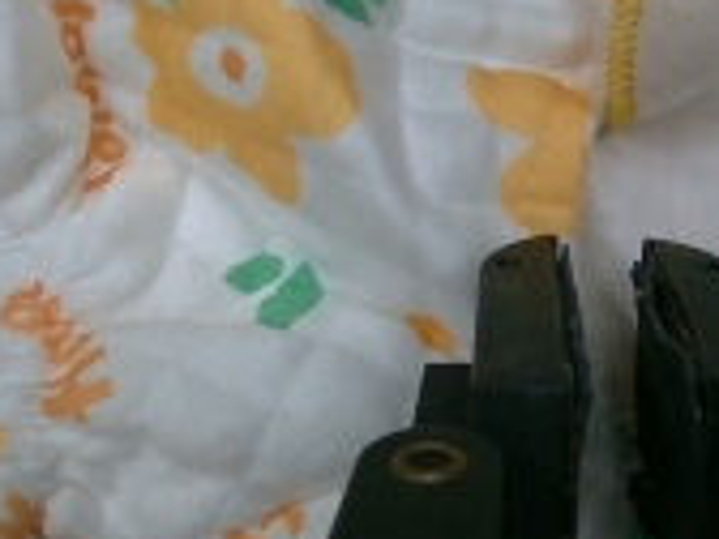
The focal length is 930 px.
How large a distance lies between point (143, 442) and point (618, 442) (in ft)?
0.153

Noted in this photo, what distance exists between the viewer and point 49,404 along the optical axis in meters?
0.099

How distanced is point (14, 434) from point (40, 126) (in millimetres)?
33

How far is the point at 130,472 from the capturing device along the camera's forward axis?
3.81 inches

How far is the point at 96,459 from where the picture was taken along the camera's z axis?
3.84 inches

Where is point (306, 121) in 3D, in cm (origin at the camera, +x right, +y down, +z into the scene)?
(-0.5, -1.5, 9.9)

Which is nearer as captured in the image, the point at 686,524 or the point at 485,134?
the point at 686,524

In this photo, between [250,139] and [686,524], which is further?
[250,139]

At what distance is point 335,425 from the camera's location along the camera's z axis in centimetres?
9.3

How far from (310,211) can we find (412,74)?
0.062 ft

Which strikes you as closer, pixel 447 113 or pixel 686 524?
pixel 686 524

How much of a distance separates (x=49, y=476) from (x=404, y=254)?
0.135ft

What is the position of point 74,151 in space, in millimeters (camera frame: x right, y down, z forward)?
(-30, -13, 108)

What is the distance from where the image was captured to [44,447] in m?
0.097

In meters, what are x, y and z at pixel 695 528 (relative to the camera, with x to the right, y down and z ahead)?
(0.026, 0.020, 0.069)

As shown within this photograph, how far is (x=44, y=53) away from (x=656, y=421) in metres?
0.076

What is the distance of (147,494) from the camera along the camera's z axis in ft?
0.315

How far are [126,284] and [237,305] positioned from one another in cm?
1.2

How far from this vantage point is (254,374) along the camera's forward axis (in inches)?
3.76

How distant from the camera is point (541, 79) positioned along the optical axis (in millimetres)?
101

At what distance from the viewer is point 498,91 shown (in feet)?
0.327
